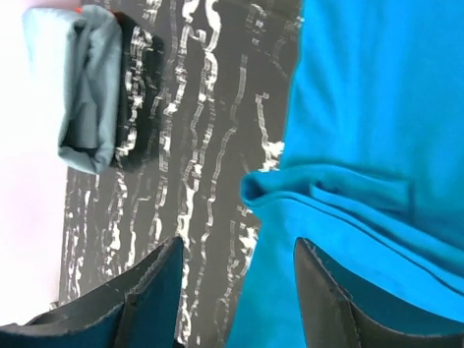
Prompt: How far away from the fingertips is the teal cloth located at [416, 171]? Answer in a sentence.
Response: Right now, the teal cloth located at [416, 171] is 5 inches from the gripper tips.

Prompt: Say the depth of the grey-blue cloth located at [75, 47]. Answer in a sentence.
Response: Measured from the camera, the grey-blue cloth located at [75, 47] is 19 inches away.

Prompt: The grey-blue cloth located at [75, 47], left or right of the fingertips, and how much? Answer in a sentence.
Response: Measured sideways from the fingers, the position of the grey-blue cloth located at [75, 47] is 8 inches to the left.

